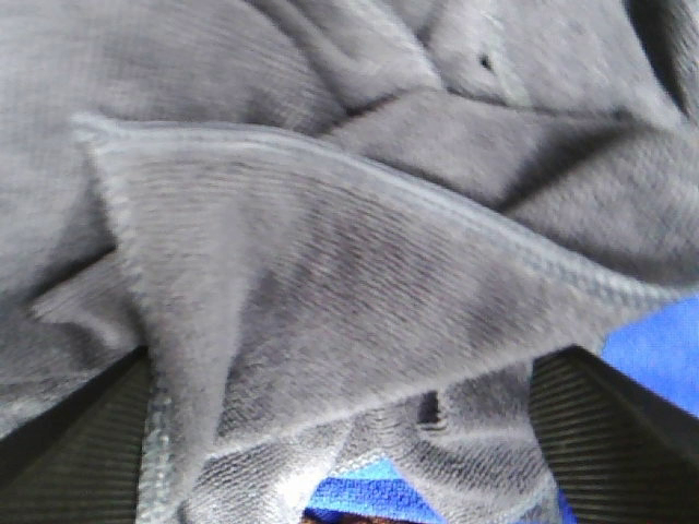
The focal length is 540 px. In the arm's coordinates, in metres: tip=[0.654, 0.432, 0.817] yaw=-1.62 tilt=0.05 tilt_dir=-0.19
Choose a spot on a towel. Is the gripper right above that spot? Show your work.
Towel: at (328, 273)
Going straight down, the gripper lands at: (346, 380)
Error right in the picture ≈ -0.005 m
Error up in the picture ≈ 0.028 m
Picture right, in the arm's axes = (cos(yaw), sin(yaw)) = (cos(-1.62), sin(-1.62)) = (-0.049, -0.999)
Picture up, in the arm's axes = (-sin(yaw), cos(yaw)) = (0.999, -0.049)
Move = error right × picture right + error up × picture up = -0.005 × (-0.049, -0.999) + 0.028 × (0.999, -0.049) = (0.028, 0.004) m
New position = tip + move = (0.654, 0.432) + (0.028, 0.004) = (0.682, 0.436) m
Distance to move = √(0.028² + 0.004²) = 0.028 m
Lined up (within 0.02 m)? 0.028 ≥ 0.02, so no
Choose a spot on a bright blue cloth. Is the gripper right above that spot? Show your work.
Bright blue cloth: at (655, 348)
Going straight down, the gripper lands at: (346, 380)
Error right in the picture ≈ 0.084 m
Error up in the picture ≈ -0.004 m
Picture right, in the arm's axes = (cos(yaw), sin(yaw)) = (cos(-1.62), sin(-1.62)) = (-0.049, -0.999)
Picture up, in the arm's axes = (-sin(yaw), cos(yaw)) = (0.999, -0.049)
Move = error right × picture right + error up × picture up = 0.084 × (-0.049, -0.999) + (-0.004) × (0.999, -0.049) = (-0.008, -0.084) m
New position = tip + move = (0.654, 0.432) + (-0.008, -0.084) = (0.646, 0.348) m
Distance to move = √((-0.008)² + (-0.084)²) = 0.084 m
Lined up (within 0.02 m)? 0.084 ≥ 0.02, so no
